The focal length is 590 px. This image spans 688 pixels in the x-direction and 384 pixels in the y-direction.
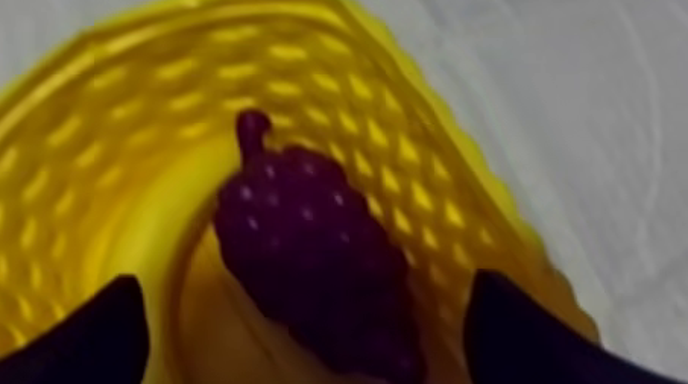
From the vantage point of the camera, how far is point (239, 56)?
227 millimetres

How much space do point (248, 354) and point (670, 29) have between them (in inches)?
12.54

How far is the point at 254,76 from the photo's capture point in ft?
0.774

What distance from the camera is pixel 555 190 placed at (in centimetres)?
28.7

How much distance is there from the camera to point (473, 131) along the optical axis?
0.296 meters

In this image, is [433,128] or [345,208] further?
[345,208]

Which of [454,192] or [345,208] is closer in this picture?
[454,192]

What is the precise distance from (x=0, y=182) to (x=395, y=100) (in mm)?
147

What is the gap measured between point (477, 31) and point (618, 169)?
0.359ft

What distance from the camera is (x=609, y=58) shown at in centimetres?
31.7

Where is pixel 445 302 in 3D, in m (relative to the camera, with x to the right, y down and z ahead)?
(0.041, 0.045, 0.234)

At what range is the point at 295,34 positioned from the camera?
0.709ft

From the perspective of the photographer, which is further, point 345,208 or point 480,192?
point 345,208

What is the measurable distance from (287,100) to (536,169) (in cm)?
13.3

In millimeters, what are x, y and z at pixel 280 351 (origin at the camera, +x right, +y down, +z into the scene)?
(-28, 70, 253)

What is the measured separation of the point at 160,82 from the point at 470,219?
12.8 cm

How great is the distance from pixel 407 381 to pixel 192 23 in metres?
0.162

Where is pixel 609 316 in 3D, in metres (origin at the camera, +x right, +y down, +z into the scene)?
(0.131, 0.062, 0.267)

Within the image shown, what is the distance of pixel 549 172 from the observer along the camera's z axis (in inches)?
11.44

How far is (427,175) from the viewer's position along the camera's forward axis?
216 millimetres

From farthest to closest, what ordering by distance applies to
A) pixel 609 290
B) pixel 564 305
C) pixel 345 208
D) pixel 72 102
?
pixel 609 290 > pixel 345 208 > pixel 72 102 > pixel 564 305

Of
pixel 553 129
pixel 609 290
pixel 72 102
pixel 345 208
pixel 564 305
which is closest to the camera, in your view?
pixel 564 305

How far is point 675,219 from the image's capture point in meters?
0.286
